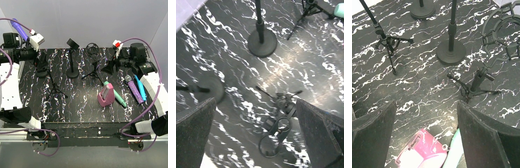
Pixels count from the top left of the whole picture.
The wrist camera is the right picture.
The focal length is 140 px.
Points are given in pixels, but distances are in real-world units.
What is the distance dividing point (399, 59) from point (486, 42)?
35.8 cm

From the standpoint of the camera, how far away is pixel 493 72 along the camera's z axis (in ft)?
1.588

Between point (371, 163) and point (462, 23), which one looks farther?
point (462, 23)

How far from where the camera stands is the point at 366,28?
1.962 ft

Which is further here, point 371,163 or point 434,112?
point 434,112

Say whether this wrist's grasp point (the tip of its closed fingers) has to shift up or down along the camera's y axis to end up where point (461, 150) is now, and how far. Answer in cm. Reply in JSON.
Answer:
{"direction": "down", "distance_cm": 15.6}

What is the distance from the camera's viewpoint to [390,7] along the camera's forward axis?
25.04 inches

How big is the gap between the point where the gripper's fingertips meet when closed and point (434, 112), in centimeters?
30.6

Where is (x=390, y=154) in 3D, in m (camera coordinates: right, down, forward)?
(-0.139, 0.217, 0.408)

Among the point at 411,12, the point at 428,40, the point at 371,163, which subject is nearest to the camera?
the point at 371,163

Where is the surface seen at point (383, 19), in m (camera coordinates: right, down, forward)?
(-0.239, -0.295, 0.612)

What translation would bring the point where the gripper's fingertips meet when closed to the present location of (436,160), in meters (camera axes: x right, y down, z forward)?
(0.013, 0.143, 0.144)

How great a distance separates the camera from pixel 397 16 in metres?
0.612

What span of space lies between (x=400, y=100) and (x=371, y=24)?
0.399 metres

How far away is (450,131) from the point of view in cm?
42.3

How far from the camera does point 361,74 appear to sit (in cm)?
51.5

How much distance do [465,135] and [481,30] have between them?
528 mm

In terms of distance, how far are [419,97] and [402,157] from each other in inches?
10.01

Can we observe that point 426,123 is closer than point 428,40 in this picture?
Yes

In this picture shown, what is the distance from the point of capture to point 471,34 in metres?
0.548

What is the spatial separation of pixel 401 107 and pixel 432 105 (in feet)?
0.341

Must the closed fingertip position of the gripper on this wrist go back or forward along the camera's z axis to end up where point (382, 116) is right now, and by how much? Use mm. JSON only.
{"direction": "back", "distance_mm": 46}

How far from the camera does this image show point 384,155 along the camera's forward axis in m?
0.106

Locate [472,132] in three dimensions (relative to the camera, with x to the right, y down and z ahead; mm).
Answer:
(26, 34, 99)

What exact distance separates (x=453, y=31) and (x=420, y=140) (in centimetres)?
30.7

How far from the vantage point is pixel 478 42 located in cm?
53.2

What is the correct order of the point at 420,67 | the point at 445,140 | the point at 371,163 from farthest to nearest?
1. the point at 420,67
2. the point at 445,140
3. the point at 371,163
